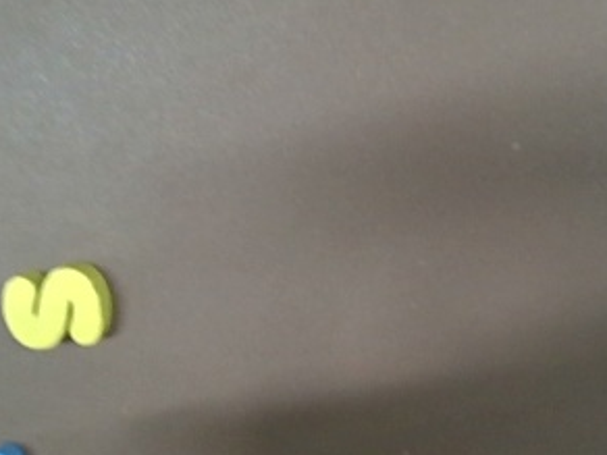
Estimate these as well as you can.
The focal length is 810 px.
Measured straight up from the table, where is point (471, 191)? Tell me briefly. Its height is 0.0 centimeters.
